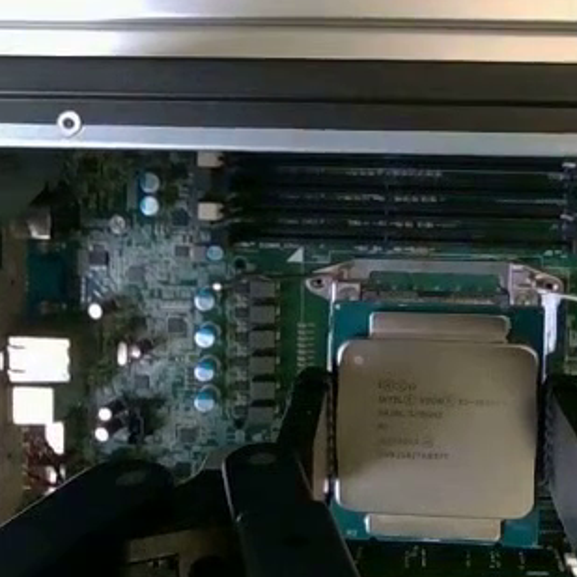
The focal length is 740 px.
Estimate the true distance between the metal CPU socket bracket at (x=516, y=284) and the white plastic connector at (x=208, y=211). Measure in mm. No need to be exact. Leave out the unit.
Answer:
124
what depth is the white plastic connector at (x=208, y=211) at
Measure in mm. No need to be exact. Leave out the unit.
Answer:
279
